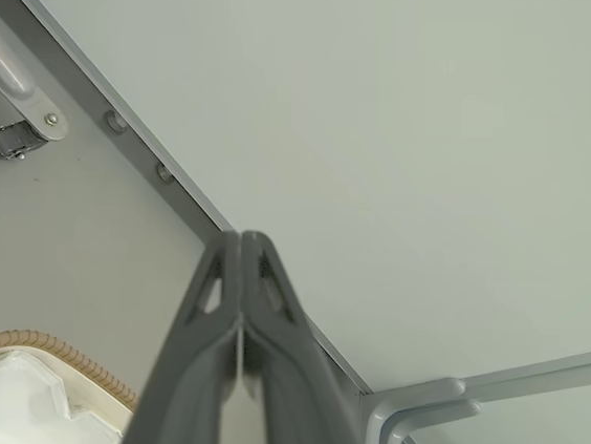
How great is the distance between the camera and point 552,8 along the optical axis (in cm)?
51.9

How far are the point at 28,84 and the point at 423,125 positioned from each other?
0.446 metres

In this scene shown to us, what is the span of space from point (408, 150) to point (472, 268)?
21.1cm

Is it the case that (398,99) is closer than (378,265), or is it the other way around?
(398,99)

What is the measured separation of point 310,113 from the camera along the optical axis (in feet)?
2.057

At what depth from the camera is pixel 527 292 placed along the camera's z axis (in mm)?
759

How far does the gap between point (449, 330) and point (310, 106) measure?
16.95 inches

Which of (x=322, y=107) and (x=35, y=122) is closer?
(x=35, y=122)

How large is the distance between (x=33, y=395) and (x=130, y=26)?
421 millimetres

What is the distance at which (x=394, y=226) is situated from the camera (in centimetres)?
71.6

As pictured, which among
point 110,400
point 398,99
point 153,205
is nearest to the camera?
point 110,400

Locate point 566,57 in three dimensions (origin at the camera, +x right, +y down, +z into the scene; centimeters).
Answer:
(27.1, -16.6, 54.8)

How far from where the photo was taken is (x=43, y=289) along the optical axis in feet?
1.780

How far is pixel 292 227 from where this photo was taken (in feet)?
2.444

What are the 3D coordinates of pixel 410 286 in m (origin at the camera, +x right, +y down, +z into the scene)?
(0.168, 0.093, 0.784)

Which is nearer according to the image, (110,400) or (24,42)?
(110,400)

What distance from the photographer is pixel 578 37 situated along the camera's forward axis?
1.750 feet

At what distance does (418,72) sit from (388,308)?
382 millimetres

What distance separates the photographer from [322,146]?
25.71 inches

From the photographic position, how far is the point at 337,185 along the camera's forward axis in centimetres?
68.6

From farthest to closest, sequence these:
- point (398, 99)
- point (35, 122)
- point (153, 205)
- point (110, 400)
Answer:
point (153, 205) → point (398, 99) → point (35, 122) → point (110, 400)

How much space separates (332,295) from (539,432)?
47.7cm

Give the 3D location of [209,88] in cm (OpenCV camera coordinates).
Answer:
(-10.5, -16.4, 62.1)
